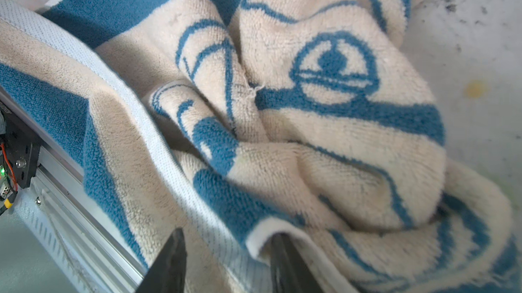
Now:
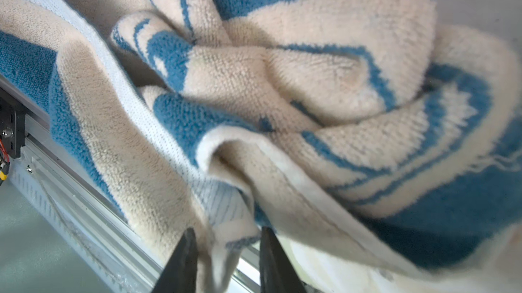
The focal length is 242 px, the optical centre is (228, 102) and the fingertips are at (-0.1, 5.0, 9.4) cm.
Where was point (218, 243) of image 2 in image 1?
out of view
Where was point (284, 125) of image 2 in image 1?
[316, 223]
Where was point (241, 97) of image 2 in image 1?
[281, 195]
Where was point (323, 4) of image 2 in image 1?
[353, 130]
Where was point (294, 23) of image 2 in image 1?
[326, 135]
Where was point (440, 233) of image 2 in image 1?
out of view
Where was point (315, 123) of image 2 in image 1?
[341, 220]
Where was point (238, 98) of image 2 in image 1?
[278, 195]
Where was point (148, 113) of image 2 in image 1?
[184, 181]
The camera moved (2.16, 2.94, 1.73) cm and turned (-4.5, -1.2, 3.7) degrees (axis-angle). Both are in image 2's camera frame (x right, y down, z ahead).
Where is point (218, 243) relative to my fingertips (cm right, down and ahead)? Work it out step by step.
Same point in image 1: out of view, so can't triangulate
Depth by eye ≈ 8.8 cm
Right of the camera ≈ -0.3 cm
Down from the camera ≈ 4.8 cm
From the fingertips = (right, down, depth) − fingertips = (-0.3, 4.8, 8.8) − (-0.1, 5.0, 9.4) = (-0.2, -0.2, -0.6) cm
Between the fingers? yes
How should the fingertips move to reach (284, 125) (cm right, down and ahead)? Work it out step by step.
Same point in image 1: (316, 223)
Lens distortion: small, but non-square pixels can throw off triangulation
Depth by eye ≈ 8.3 cm
Right of the camera = (x − centre x) × depth ÷ focal length = (284 − 228) × 8.3 ÷ 242 = 1.9 cm
Down from the camera = (y − centre y) × depth ÷ focal length = (125 − 102) × 8.3 ÷ 242 = 0.8 cm
From the fingertips = (right, down, depth) − fingertips = (1.9, 0.8, 8.3) − (-0.1, 5.0, 9.4) = (2.0, -4.2, -1.1) cm
Between the fingers? no
